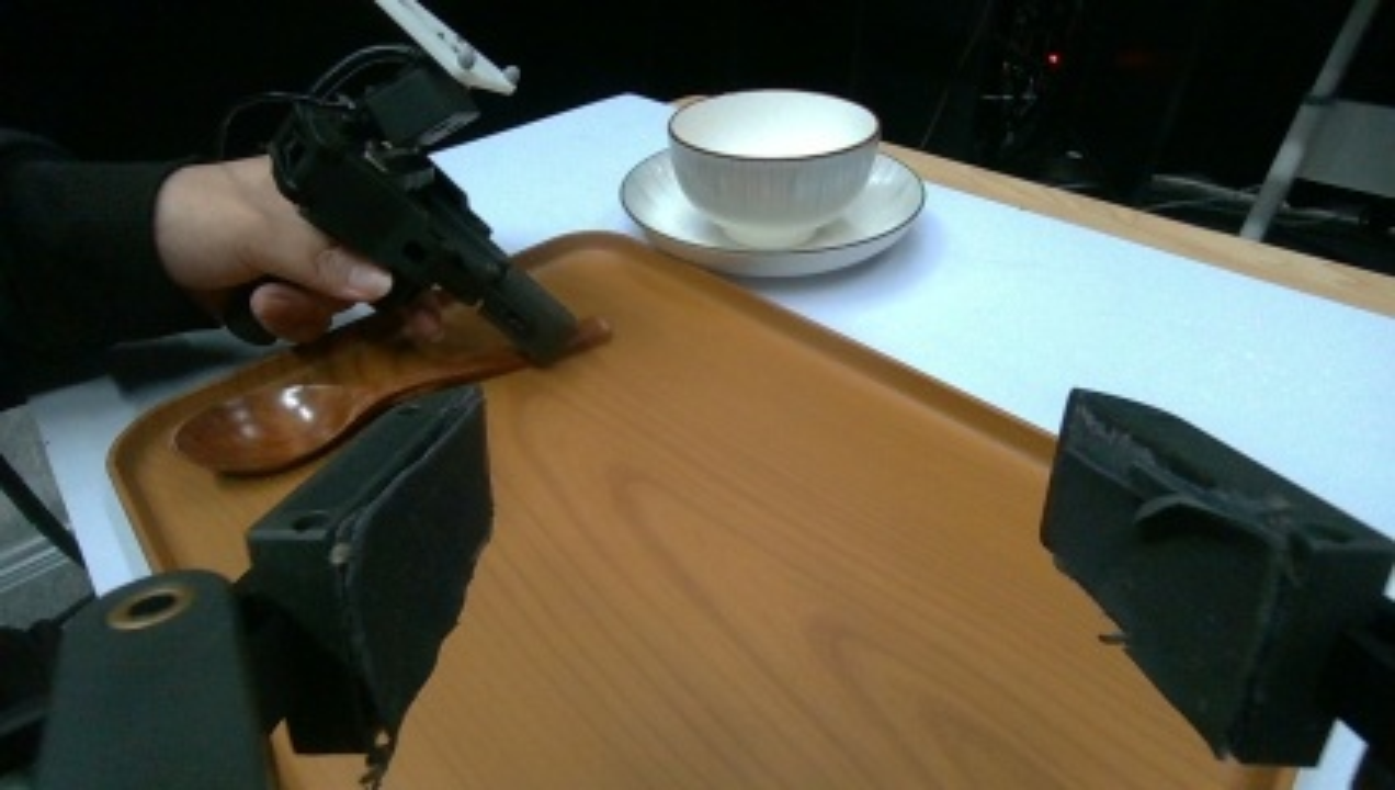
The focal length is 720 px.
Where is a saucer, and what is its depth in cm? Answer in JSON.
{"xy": [870, 228], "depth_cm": 39.6}
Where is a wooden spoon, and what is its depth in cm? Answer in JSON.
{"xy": [274, 426], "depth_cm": 29.4}
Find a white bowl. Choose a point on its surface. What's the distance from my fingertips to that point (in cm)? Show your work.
Where the fingertips would meet: pixel (752, 436), depth ≈ 11.2 cm
White bowl: pixel (761, 176), depth ≈ 35.2 cm
Ahead = object depth - fingertip depth = 35.2 - 11.2 = 24.0 cm
Right of the fingertips ≈ 2.3 cm
Down from the fingertips ≈ -11.4 cm
Total distance = sqrt(ahead^2 + right^2 + down^2) = sqrt(24.0^2 + 2.3^2 + (-11.4)^2) = 26.7 cm
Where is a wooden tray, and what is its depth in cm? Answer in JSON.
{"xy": [778, 613], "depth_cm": 22.7}
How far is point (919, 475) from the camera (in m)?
0.272
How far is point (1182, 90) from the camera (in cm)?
144.3
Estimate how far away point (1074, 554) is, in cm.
8.6
